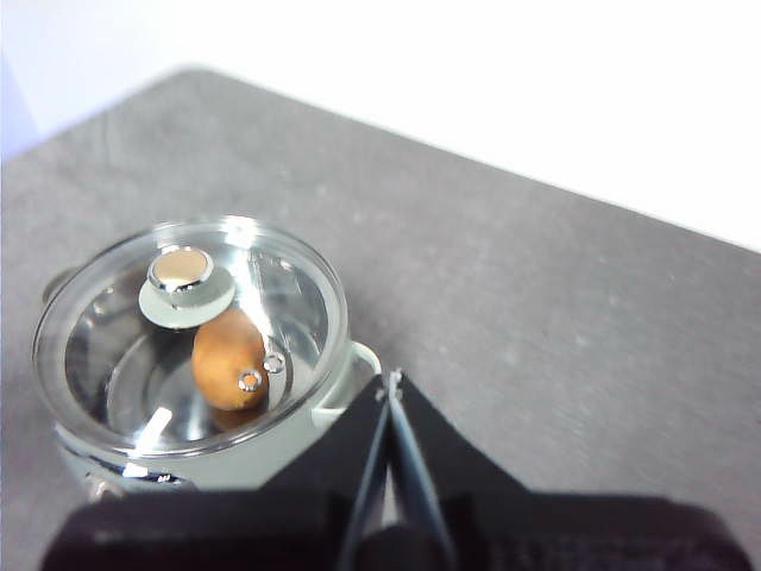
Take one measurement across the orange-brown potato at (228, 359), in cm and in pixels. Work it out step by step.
Physical size ≈ 5.9 cm
Edge pixels: (191, 365), (263, 355)
Size in the image = √((263 - 191)² + (365 - 355)²) = 73 px
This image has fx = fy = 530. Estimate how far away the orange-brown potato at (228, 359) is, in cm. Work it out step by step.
Distance from the camera = focal length · physical size / size in the image = 530 · 5.9 / 73 = 42.8 cm
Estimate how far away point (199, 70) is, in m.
1.011
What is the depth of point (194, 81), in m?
0.984
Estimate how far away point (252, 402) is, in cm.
44.9
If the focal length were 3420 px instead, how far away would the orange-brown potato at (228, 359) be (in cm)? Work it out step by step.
Distance from the camera = focal length · physical size / size in the image = 3420 · 5.9 / 73 = 276.4 cm
